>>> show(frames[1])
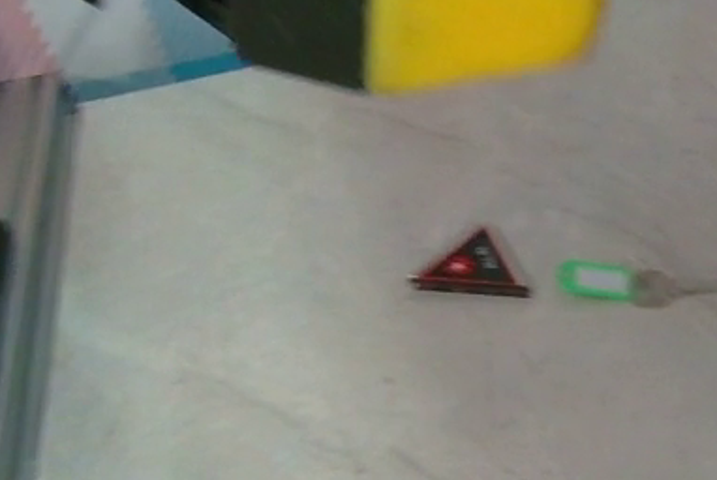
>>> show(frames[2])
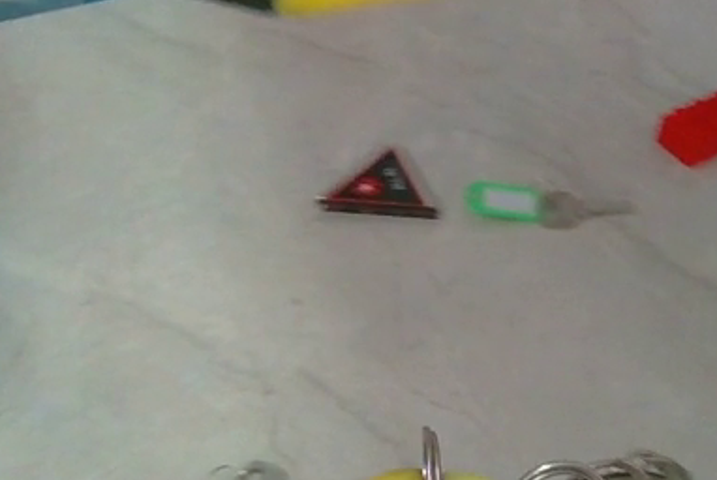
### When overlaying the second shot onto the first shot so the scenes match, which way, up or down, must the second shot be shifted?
down

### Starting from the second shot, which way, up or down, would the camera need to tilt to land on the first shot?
up

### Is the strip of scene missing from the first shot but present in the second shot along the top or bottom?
bottom

